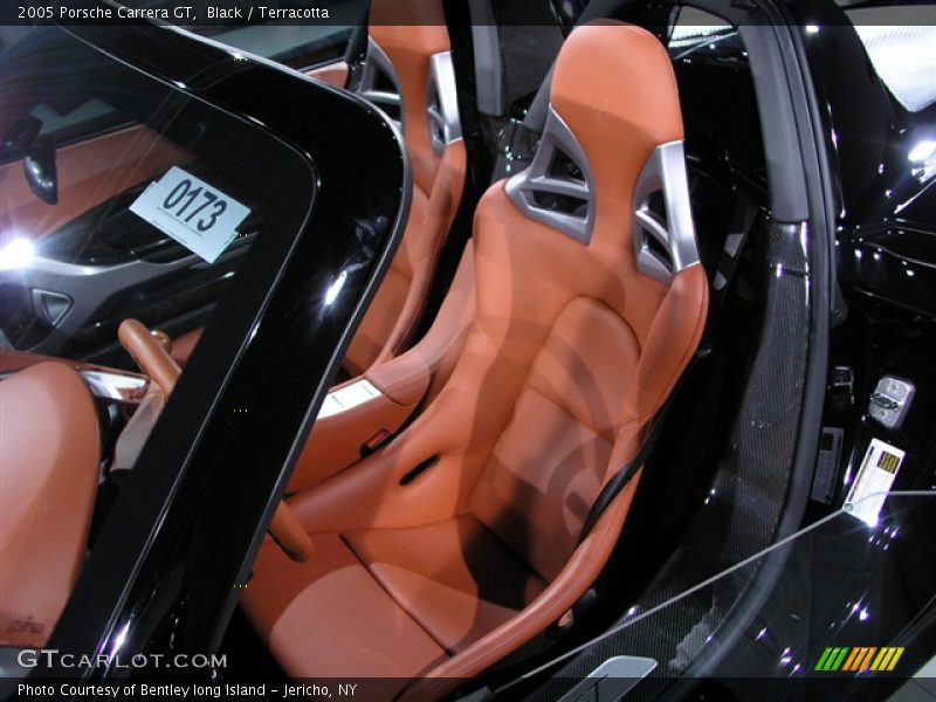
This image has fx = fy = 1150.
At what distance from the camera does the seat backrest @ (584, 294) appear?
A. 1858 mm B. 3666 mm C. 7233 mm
A. 1858 mm

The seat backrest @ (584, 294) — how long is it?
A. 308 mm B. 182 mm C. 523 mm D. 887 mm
D. 887 mm

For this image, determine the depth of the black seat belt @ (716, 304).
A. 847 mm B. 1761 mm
B. 1761 mm

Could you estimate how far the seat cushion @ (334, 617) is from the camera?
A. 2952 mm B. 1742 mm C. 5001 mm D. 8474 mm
B. 1742 mm

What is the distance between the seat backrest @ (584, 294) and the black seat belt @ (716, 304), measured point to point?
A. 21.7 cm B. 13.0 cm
A. 21.7 cm

